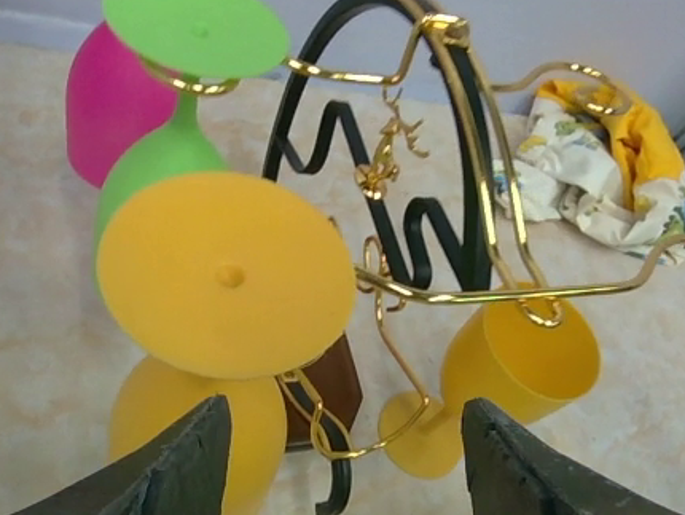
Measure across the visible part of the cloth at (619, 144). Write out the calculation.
Physical size ≈ 17.3 cm
Edge pixels: (589, 234), (636, 95)
Size in the image = √((636 - 589)² + (234 - 95)²) = 147 px
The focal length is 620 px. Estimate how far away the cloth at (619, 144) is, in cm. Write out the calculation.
Depth = focal length × physical size / size in the image = 620 × 17.3 / 147 = 73.0 cm
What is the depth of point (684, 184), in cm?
76.3
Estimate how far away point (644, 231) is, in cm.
68.1
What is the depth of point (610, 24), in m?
0.74
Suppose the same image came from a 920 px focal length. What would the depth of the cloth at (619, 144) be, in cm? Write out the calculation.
Depth = focal length × physical size / size in the image = 920 × 17.3 / 147 = 108.3 cm
